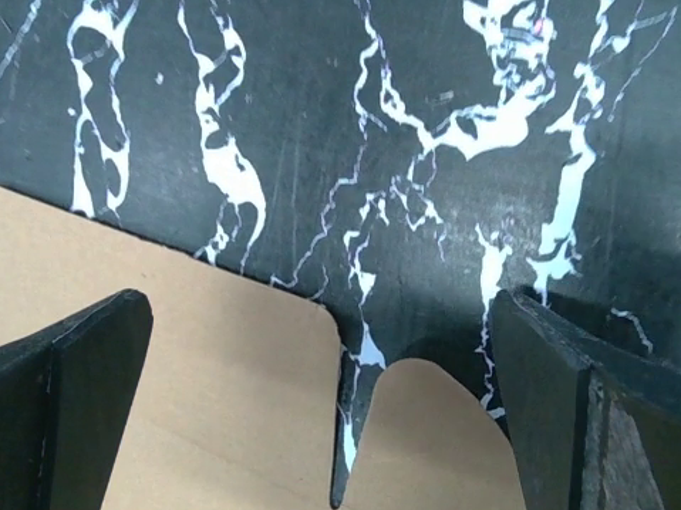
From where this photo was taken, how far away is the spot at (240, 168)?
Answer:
19.5 centimeters
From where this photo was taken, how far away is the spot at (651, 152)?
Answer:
15.1 centimeters
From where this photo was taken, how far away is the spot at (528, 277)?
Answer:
16.3 centimeters
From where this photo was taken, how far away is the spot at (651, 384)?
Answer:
8.7 centimeters
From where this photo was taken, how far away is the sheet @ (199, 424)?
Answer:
20.2 centimeters
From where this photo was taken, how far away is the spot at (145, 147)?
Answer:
20.8 centimeters
